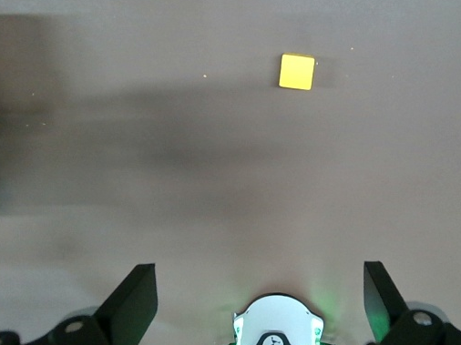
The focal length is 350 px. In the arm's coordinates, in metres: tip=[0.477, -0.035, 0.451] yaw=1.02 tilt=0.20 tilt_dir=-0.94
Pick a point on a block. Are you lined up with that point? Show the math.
Block: pixel (296, 73)
Spot straight below the gripper: (294, 97)
Offset right in the picture ≈ 0.005 m
Offset up in the picture ≈ 0.044 m
Picture right, in the arm's axes = (cos(yaw), sin(yaw)) = (cos(1.02), sin(1.02)) = (0.523, 0.852)
Picture up, in the arm's axes = (-sin(yaw), cos(yaw)) = (-0.852, 0.523)
Move = offset right × picture right + offset up × picture up = 0.005 × (0.523, 0.852) + 0.044 × (-0.852, 0.523) = (-0.035, 0.027) m
New position = tip + move = (0.477, -0.035) + (-0.035, 0.027) = (0.442, -0.008) m
Length of the move = √((-0.035)² + 0.027²) = 0.044 m
Lined up (within 0.02 m)? 0.044 ≥ 0.02, so no
